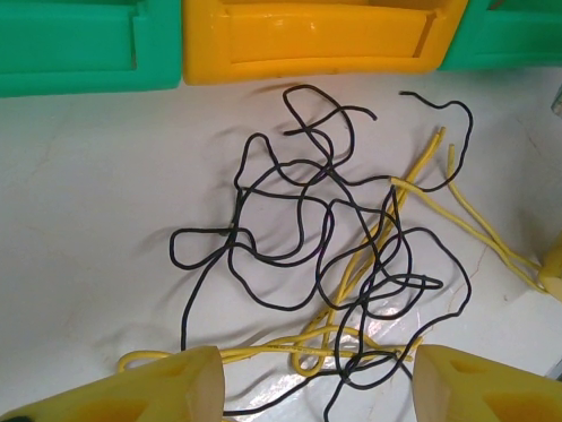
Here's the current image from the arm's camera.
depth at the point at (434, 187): 235 mm
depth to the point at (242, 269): 192 mm
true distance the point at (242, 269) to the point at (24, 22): 116 mm
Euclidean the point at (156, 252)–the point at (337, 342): 85 mm
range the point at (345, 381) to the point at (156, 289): 92 mm
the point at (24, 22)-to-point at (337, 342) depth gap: 61 mm
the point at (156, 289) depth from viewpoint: 179 mm
